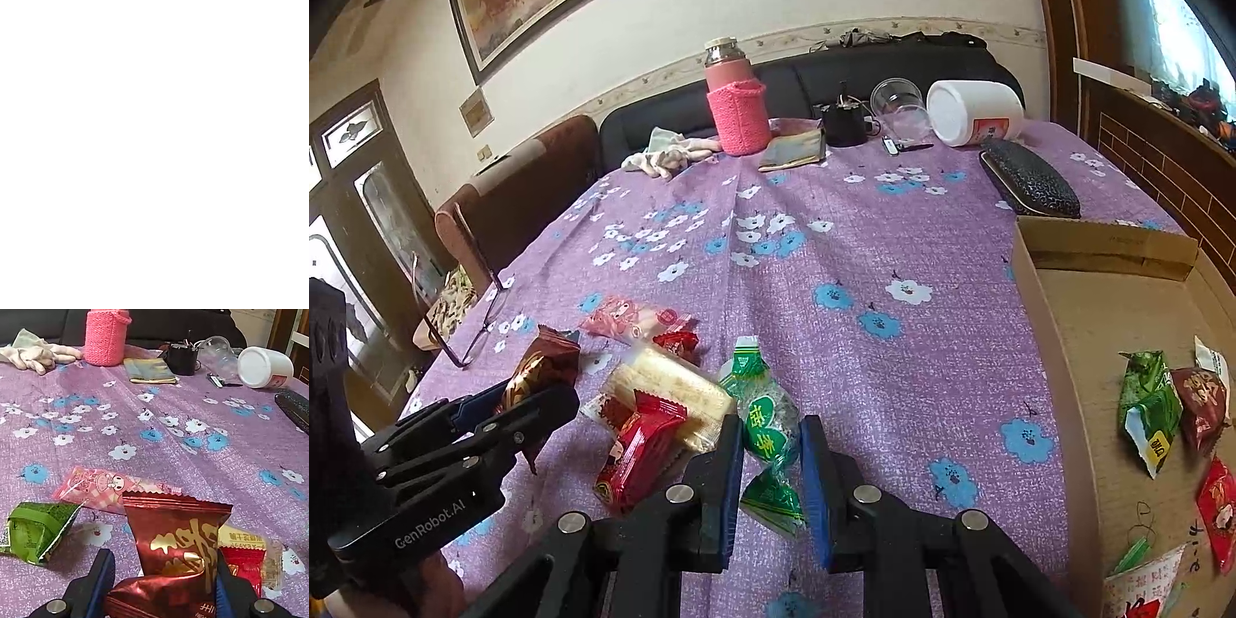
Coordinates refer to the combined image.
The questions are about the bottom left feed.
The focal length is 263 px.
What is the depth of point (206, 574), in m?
0.096
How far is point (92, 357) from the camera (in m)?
0.440
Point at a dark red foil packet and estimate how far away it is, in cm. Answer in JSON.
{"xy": [179, 541], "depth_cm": 10.5}
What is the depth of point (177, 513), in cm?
11.5
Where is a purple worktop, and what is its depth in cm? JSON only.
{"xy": [76, 438], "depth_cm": 25.4}
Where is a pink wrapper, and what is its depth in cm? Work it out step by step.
Position in the image: (97, 487)
Edges: (113, 513), (122, 475)
Size in the image = √((122 − 113)² + (513 − 475)²) = 39 px
Real size ≈ 3.0 cm
Distance from the camera = focal length × real size / size in the image = 263 × 3.0 / 39 = 20.2 cm
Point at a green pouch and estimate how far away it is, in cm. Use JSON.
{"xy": [33, 526], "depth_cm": 14.6}
